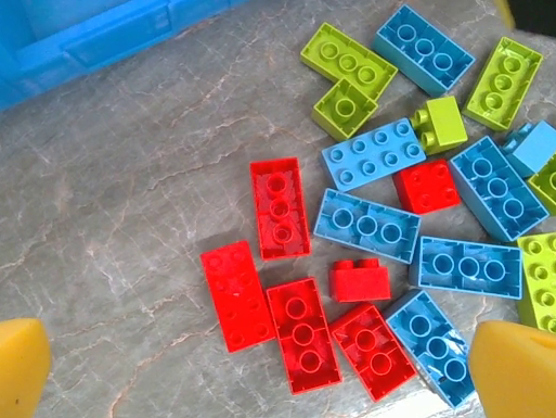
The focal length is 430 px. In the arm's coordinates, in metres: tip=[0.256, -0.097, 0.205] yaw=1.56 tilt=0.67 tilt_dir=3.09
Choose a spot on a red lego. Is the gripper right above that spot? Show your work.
Red lego: pixel (307, 349)
Spot straight below the gripper: (254, 297)
Error right in the picture: about 0.031 m
Error up in the picture: about -0.032 m
Picture right, in the arm's axes = (cos(yaw), sin(yaw)) = (cos(1.56), sin(1.56)) = (0.011, 1.000)
Picture up, in the arm's axes = (-sin(yaw), cos(yaw)) = (-1.000, 0.011)
Move = error right * picture right + error up * picture up = 0.031 * (0.011, 1.000) + (-0.032) * (-1.000, 0.011) = (0.032, 0.031) m
Goal = tip + move = (0.256, -0.097) + (0.032, 0.031) = (0.288, -0.066) m
Length of the move = sqrt(0.032^2 + 0.031^2) = 0.045 m
Lined up (within 0.02 m)? 0.045 >= 0.02, so no
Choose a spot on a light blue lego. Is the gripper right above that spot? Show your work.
Light blue lego: pixel (386, 150)
Spot straight below the gripper: (254, 297)
Error right in the picture: about 0.089 m
Error up in the picture: about 0.094 m
Picture right, in the arm's axes = (cos(yaw), sin(yaw)) = (cos(1.56), sin(1.56)) = (0.011, 1.000)
Picture up, in the arm's axes = (-sin(yaw), cos(yaw)) = (-1.000, 0.011)
Move = error right * picture right + error up * picture up = 0.089 * (0.011, 1.000) + 0.094 * (-1.000, 0.011) = (-0.093, 0.090) m
Goal = tip + move = (0.256, -0.097) + (-0.093, 0.090) = (0.163, -0.007) m
Length of the move = sqrt((-0.093)^2 + 0.090^2) = 0.129 m
Lined up (within 0.02 m)? 0.129 >= 0.02, so no
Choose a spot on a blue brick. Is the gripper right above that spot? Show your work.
Blue brick: pixel (432, 61)
Spot straight below the gripper: (254, 297)
Error right in the picture: about 0.126 m
Error up in the picture: about 0.156 m
Picture right, in the arm's axes = (cos(yaw), sin(yaw)) = (cos(1.56), sin(1.56)) = (0.011, 1.000)
Picture up, in the arm's axes = (-sin(yaw), cos(yaw)) = (-1.000, 0.011)
Move = error right * picture right + error up * picture up = 0.126 * (0.011, 1.000) + 0.156 * (-1.000, 0.011) = (-0.155, 0.128) m
Goal = tip + move = (0.256, -0.097) + (-0.155, 0.128) = (0.101, 0.031) m
Length of the move = sqrt((-0.155)^2 + 0.128^2) = 0.201 m
Lined up (within 0.02 m)? 0.201 >= 0.02, so no
